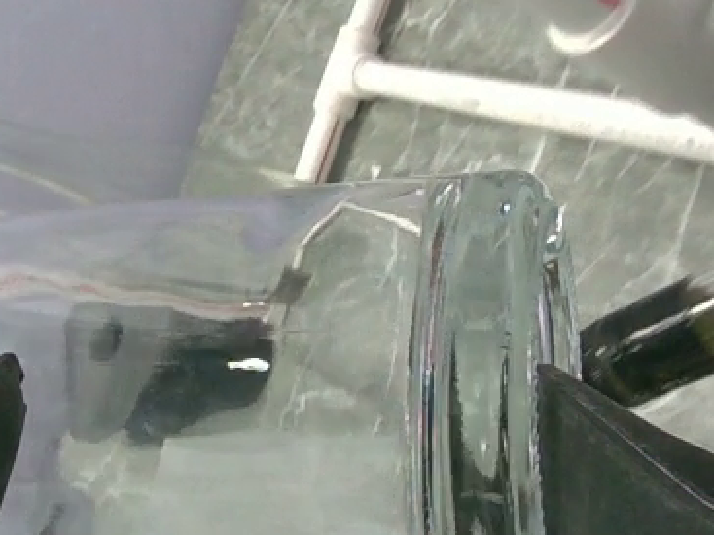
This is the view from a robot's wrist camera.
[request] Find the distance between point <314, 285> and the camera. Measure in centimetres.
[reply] 15.6 cm
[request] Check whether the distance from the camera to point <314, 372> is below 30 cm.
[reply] yes
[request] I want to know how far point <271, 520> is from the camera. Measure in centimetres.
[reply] 14.6 cm
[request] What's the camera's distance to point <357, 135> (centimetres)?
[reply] 66.9 cm
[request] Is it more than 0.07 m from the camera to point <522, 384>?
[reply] yes
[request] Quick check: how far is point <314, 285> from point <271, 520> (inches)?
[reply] 1.7 in
